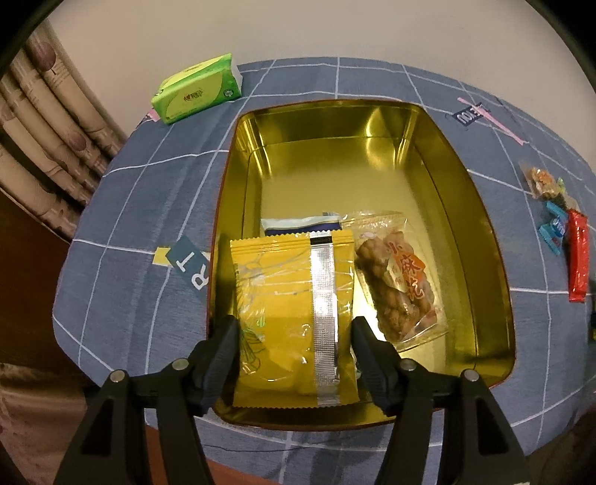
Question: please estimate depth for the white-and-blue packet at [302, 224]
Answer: 16.1 centimeters

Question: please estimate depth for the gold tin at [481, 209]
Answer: 11.4 centimeters

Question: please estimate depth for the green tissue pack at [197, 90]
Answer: 24.6 centimeters

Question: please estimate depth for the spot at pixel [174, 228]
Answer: 19.7 centimeters

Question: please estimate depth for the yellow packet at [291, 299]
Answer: 11.9 centimeters

